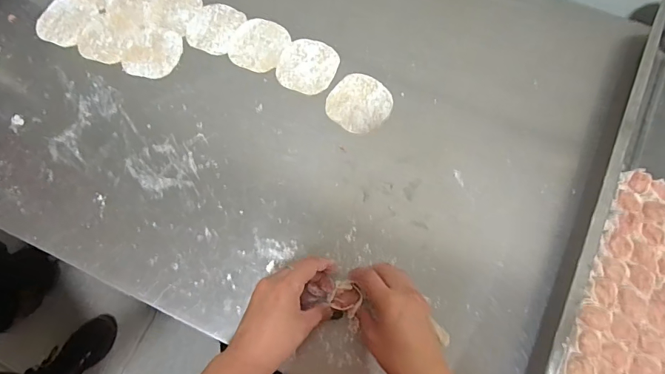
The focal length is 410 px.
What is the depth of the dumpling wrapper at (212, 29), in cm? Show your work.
Endpoints: (227, 5), (200, 49)
Real size ≈ 7.4 cm
Size in pixels = sqrt((227 - 200)^2 + (49 - 5)^2) = 52 px
Distance from the camera = focal length * real size / size in pixels = 410 * 7.4 / 52 = 58.3 cm
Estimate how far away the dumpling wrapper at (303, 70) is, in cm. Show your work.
Endpoints: (279, 56), (334, 76)
Real size ≈ 7.9 cm
Size in pixels = sqrt((334 - 279)^2 + (76 - 56)^2) = 59 px
Distance from the camera = focal length * real size / size in pixels = 410 * 7.9 / 59 = 54.9 cm
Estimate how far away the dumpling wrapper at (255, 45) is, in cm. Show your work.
Endpoints: (271, 21), (244, 68)
Real size ≈ 7.6 cm
Size in pixels = sqrt((271 - 244)^2 + (68 - 21)^2) = 54 px
Distance from the camera = focal length * real size / size in pixels = 410 * 7.6 / 54 = 57.7 cm
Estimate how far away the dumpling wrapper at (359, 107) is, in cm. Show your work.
Endpoints: (336, 85), (383, 122)
Real size ≈ 7.9 cm
Size in pixels = sqrt((383 - 336)^2 + (122 - 85)^2) = 60 px
Distance from the camera = focal length * real size / size in pixels = 410 * 7.9 / 60 = 54.0 cm
